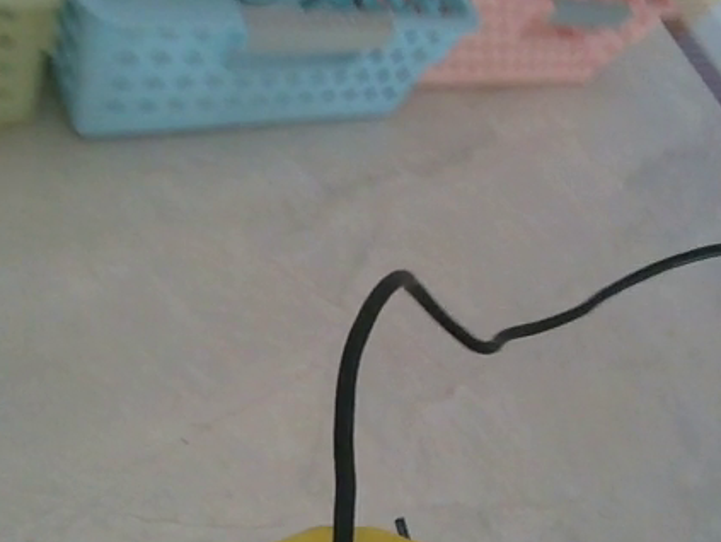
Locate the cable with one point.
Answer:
(346, 445)

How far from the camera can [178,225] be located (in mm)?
313

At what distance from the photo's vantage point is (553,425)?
0.351 m

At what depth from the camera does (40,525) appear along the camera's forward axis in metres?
0.225

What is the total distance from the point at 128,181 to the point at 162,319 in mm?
73

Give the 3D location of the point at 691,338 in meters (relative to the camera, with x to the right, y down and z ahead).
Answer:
(0.217, 0.045, 0.443)

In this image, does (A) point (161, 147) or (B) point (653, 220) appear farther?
(B) point (653, 220)

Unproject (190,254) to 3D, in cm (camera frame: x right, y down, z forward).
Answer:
(-7.9, -0.7, 30.8)

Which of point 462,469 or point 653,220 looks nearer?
point 462,469

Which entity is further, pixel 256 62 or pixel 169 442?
pixel 256 62

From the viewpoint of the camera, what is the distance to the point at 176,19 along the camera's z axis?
0.852 feet

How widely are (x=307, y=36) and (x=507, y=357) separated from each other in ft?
0.628

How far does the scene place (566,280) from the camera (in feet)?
1.366

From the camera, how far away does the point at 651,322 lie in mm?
432

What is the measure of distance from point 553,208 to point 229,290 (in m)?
0.239

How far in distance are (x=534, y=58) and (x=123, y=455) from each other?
1.220 ft

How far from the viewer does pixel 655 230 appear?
0.488 meters

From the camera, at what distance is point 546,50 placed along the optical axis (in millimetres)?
464
